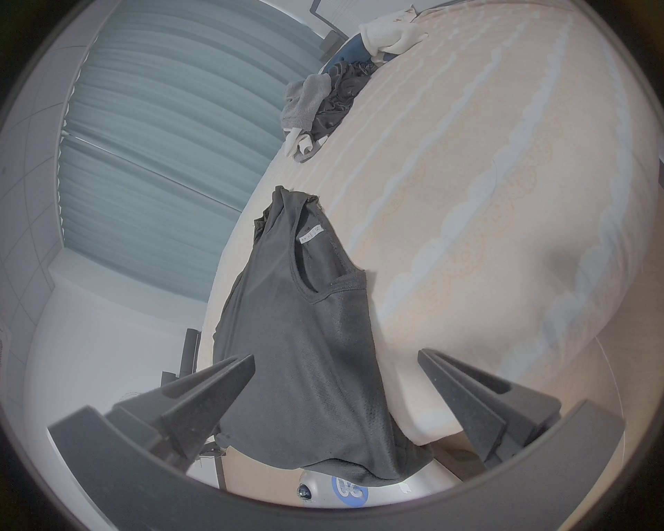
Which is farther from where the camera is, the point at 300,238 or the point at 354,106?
the point at 354,106

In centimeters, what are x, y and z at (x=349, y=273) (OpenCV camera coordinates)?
(1.5, 0.7, 14.8)

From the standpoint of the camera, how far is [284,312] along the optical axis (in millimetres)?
212

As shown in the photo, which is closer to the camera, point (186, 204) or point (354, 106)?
point (354, 106)

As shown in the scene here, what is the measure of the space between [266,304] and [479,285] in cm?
26.4

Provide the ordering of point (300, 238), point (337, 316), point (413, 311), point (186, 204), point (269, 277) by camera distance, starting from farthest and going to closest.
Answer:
point (186, 204), point (269, 277), point (300, 238), point (337, 316), point (413, 311)

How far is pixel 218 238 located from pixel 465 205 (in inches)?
86.75

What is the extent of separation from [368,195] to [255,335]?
258 mm

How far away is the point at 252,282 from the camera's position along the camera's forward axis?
1.159ft

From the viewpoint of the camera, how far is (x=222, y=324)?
1.550ft

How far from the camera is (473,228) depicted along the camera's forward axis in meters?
0.086

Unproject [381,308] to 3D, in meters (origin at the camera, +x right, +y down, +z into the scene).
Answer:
(0.035, 0.029, 0.120)

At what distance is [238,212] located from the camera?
167.1cm

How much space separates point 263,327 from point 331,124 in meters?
0.420

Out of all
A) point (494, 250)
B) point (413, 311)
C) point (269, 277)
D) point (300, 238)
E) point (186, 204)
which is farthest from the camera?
point (186, 204)

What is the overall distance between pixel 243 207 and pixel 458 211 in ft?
6.276

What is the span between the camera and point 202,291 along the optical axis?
2.276 meters

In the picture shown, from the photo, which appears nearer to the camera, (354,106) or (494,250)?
(494,250)

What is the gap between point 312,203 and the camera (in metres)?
0.261

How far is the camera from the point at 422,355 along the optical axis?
3.30 inches

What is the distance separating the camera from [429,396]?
77 mm

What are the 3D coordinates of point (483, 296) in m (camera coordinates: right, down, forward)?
(0.077, 0.015, 0.074)

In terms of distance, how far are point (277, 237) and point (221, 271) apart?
977mm
